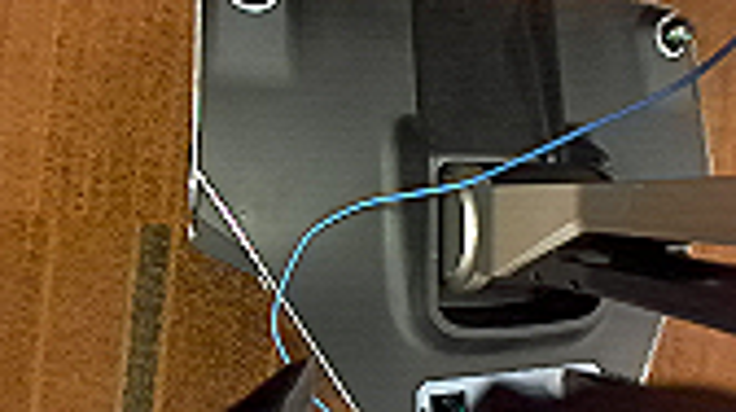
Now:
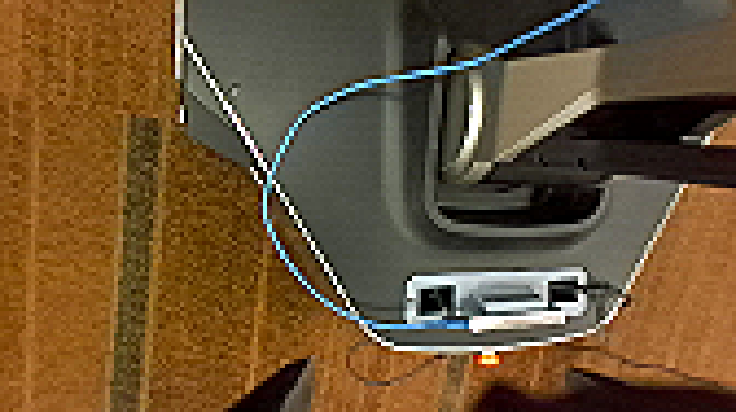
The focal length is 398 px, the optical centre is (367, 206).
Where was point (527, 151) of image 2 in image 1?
[523, 269]
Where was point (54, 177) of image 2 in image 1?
[66, 287]
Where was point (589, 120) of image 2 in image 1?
[575, 243]
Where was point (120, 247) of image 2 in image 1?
[127, 353]
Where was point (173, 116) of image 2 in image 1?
[181, 221]
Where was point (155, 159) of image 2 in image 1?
[164, 264]
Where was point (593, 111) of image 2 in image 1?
[578, 238]
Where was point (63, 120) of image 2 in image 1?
[78, 232]
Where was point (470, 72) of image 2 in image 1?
[465, 189]
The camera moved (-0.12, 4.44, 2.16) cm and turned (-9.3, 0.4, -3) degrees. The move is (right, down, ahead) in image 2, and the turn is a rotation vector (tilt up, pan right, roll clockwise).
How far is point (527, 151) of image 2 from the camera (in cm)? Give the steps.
In image 1: (523, 269)
Lens distortion: small
Corrected for the turn = (523, 269) rotated by (9.3, -0.4, 3) degrees = (516, 212)
Parallax in y = 212 - 151 = 61 px
Pixels from centre = 212 - 206 = 6 px
Depth = (focal length * move down - pixels from centre * move ahead) / parallax = (398 * 4.44 - 6 * 2.16) / 61 = (1767.12 - 12.96) / 61 = 1754.16 / 61 = 28.8 cm
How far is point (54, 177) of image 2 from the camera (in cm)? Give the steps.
In image 1: (66, 287)
Lens distortion: small
Corrected for the turn = (66, 287) rotated by (9.3, -0.4, 3) degrees = (64, 206)
Parallax in y = 206 - 177 = 29 px
Pixels from centre = 206 - 206 = 0 px
Depth = (focal length * move down - pixels from centre * move ahead) / parallax = (398 * 4.44 - 0 * 2.16) / 29 = (1767.12 - 0) / 29 = 1767.12 / 29 = 60.9 cm
